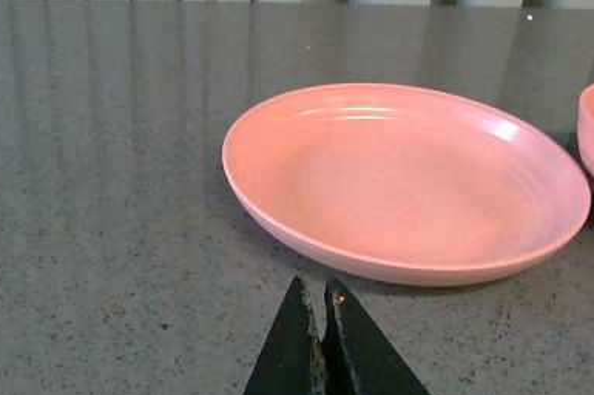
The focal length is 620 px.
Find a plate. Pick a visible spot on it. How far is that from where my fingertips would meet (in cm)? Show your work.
Where the fingertips would meet: at (302, 283), depth ≈ 10.2 cm
Plate: at (400, 184), depth ≈ 35.8 cm
Forward = object depth - fingertip depth = 35.8 - 10.2 = 25.6 cm
Right of the fingertips ≈ 8.0 cm
Down from the fingertips ≈ -0.3 cm
Total distance = sqrt(forward^2 + right^2 + down^2) = sqrt(25.6^2 + 8.0^2 + (-0.3)^2) = 26.8 cm
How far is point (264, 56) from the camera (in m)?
0.567
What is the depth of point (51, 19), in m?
0.653
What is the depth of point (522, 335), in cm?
26.1
